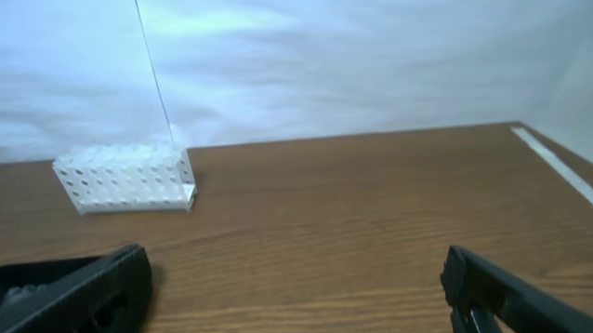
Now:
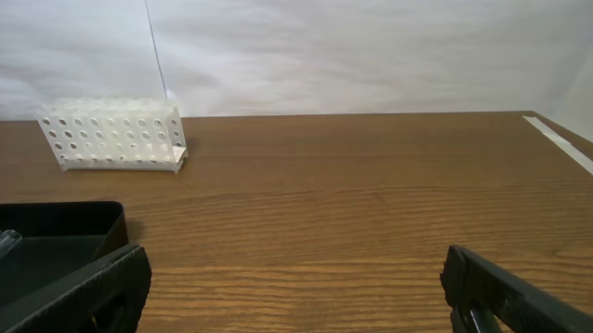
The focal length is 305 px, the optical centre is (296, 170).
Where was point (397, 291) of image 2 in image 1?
[403, 322]
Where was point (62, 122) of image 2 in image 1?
[79, 172]
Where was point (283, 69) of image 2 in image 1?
[281, 98]
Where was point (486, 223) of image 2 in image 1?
[480, 247]
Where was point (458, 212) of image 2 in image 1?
[454, 237]
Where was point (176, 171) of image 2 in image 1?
[187, 209]
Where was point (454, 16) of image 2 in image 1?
[441, 40]
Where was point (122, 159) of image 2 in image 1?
[136, 201]
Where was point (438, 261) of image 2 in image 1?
[438, 288]
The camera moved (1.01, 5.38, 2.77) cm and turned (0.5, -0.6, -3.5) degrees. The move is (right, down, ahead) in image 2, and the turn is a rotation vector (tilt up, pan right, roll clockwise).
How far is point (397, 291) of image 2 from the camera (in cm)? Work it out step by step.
Same point in image 1: (403, 322)
Lens distortion: small
Corrected for the turn = (403, 322) rotated by (-0.5, 0.6, 3.5) degrees = (397, 332)
Shift in y = 332 - 291 = 41 px
Pixels from centre = 332 - 170 = 162 px
Depth = (focal length * move down - pixels from centre * move ahead) / shift = (305 * 5.38 - 162 * 2.77) / 41 = (1640.9 - 448.74) / 41 = 1192.16 / 41 = 29.1 cm
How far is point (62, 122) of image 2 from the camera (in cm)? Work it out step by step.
Same point in image 1: (79, 172)
Lens distortion: small
Corrected for the turn = (79, 172) rotated by (-0.5, 0.6, 3.5) degrees = (84, 162)
Shift in y = 162 - 122 = 40 px
Pixels from centre = 162 - 170 = -8 px
Depth = (focal length * move down - pixels from centre * move ahead) / shift = (305 * 5.38 - (-8) * 2.77) / 40 = (1640.9 - (-22.16)) / 40 = 1663.06 / 40 = 41.6 cm
